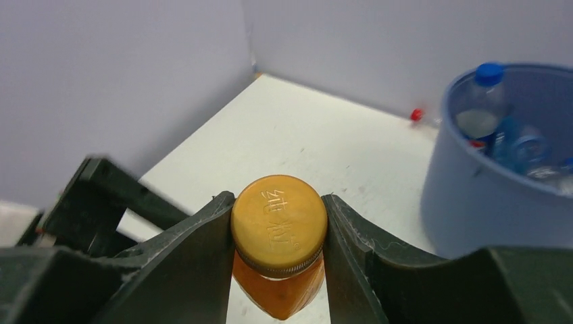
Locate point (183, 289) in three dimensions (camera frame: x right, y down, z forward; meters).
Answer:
(-0.025, 0.031, 0.071)

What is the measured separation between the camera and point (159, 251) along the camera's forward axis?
0.240ft

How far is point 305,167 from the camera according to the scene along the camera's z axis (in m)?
0.697

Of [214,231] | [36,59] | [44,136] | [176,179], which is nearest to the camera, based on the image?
[214,231]

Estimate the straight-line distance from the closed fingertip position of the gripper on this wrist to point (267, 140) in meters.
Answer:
0.630

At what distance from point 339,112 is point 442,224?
1.435ft

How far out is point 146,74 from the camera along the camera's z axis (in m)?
0.688

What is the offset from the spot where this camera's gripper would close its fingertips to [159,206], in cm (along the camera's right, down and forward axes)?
(-9.6, 1.8, 8.2)

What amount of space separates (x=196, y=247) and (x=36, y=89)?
63.3 cm

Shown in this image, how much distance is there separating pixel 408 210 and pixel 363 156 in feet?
0.546

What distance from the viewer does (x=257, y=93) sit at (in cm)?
91.7

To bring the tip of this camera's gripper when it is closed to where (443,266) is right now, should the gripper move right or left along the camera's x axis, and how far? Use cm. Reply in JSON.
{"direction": "right", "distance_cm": 2.5}

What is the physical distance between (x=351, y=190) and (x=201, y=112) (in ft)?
1.646

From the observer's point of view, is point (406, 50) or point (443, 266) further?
point (406, 50)

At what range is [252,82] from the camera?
0.998 meters

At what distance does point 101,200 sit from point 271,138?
1.883 feet

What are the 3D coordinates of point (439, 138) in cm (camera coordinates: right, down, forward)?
(21.8, -3.3, 41.1)

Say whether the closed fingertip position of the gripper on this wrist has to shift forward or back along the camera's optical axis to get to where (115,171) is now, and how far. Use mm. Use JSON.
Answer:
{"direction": "forward", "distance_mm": 68}

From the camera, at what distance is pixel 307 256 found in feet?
0.353

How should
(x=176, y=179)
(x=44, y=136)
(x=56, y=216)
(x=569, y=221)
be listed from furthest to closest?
(x=176, y=179)
(x=44, y=136)
(x=569, y=221)
(x=56, y=216)

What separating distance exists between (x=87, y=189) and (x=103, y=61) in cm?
50.5

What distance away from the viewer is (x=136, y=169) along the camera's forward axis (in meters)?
0.763

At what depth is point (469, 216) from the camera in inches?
15.39

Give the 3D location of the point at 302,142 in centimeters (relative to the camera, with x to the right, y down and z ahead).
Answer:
(4.6, -5.0, 75.3)

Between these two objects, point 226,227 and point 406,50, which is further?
point 406,50

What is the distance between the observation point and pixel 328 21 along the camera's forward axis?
0.723 m

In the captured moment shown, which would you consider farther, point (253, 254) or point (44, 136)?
point (44, 136)
